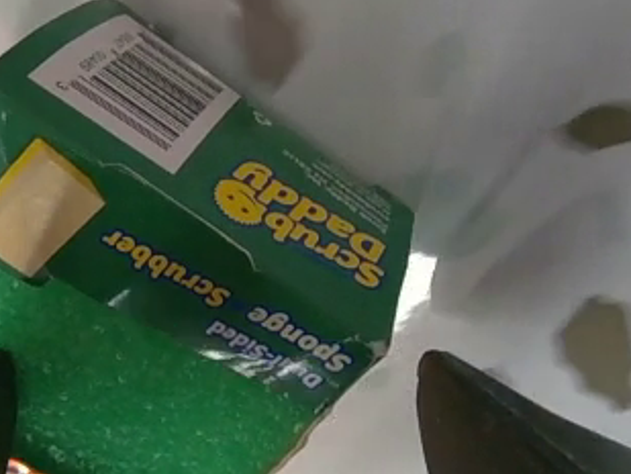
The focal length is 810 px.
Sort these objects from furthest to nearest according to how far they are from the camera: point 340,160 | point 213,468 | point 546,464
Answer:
point 340,160 > point 213,468 > point 546,464

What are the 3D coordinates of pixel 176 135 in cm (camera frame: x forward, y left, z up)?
(12.6, 2.2, 1.6)

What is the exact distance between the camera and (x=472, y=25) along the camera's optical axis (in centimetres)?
14.0

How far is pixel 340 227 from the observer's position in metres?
0.14

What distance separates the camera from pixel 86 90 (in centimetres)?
12.0

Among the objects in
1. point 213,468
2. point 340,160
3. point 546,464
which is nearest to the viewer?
point 546,464

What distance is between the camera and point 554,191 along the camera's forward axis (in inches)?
5.89

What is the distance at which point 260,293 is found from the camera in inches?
4.65

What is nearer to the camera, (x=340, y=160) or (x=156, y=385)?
(x=156, y=385)

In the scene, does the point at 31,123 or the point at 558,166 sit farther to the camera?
the point at 558,166

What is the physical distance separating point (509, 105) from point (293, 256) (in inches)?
1.96

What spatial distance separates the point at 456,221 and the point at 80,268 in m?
0.07

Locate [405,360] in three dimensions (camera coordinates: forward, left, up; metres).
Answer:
(0.171, -0.018, -0.026)

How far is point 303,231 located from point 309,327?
0.02 metres

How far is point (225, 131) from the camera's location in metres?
0.14

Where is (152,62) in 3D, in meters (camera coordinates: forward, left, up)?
(0.137, 0.028, 0.030)

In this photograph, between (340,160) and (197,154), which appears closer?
(197,154)

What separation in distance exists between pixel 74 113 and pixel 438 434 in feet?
0.26

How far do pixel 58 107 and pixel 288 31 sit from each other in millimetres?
49

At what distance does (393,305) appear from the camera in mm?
130

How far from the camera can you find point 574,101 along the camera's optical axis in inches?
5.60

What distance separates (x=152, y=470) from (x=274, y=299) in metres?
0.04

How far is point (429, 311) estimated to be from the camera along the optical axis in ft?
0.54
